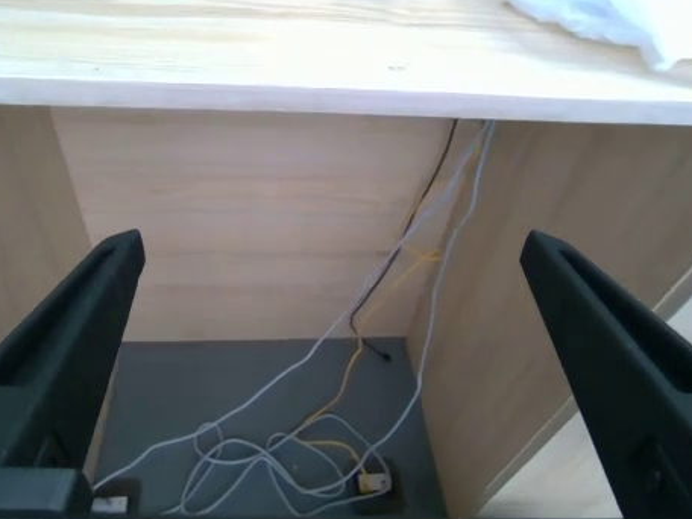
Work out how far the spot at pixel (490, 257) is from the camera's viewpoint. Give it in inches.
35.6 inches
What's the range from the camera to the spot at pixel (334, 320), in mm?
1263 millimeters
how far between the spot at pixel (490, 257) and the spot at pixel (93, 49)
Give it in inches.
29.4 inches
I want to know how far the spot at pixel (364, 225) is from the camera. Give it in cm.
104.8 centimeters
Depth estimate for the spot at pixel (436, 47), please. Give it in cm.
35.4 centimeters
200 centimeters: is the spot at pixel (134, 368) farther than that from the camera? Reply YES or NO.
NO
